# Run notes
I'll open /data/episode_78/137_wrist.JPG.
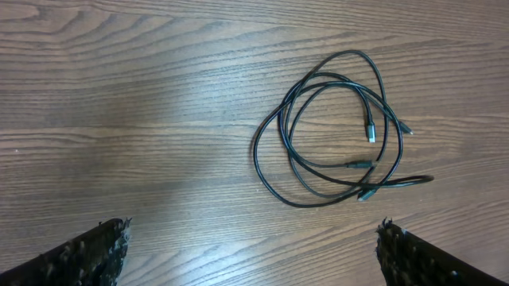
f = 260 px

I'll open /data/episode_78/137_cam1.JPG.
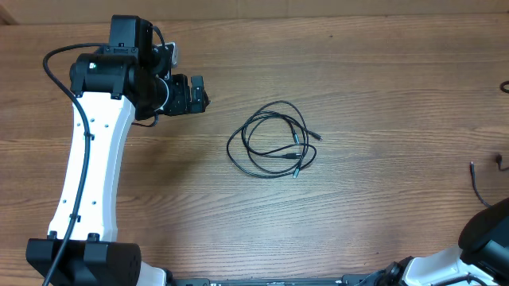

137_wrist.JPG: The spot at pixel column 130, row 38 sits 28.3 cm from the camera.
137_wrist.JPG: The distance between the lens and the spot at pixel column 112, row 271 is 8.7 cm.
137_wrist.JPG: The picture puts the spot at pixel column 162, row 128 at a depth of 30.4 cm.
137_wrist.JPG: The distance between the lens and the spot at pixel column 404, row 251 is 7.9 cm.
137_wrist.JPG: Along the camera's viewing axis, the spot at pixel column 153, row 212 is 31.4 cm out.
